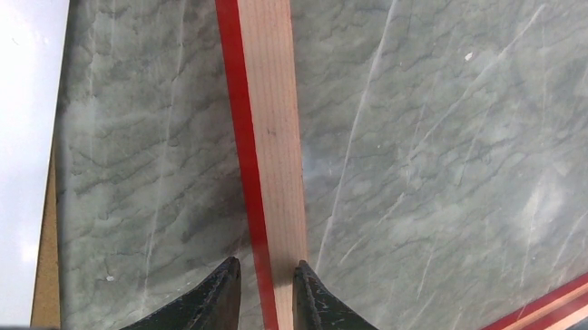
How far ahead, along the approach direction, is the wood strip at (x=255, y=22) from the gripper fingers, in meters?

The axial distance from the jaws to the wood strip at (x=255, y=22) is 0.039 m.

